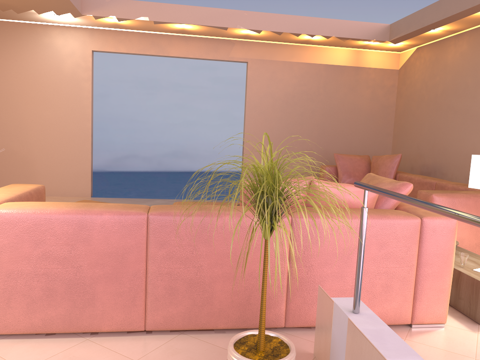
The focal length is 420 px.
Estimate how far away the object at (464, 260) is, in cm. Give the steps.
Edges: (461, 252), (463, 267)
Real span ≈ 10.2 cm
Span in pixels = √((463 − 461)² + (267 − 252)²) = 15 px
Depth = focal length × real span ÷ span in pixels = 420 × 10.2 ÷ 15 = 285.6 cm
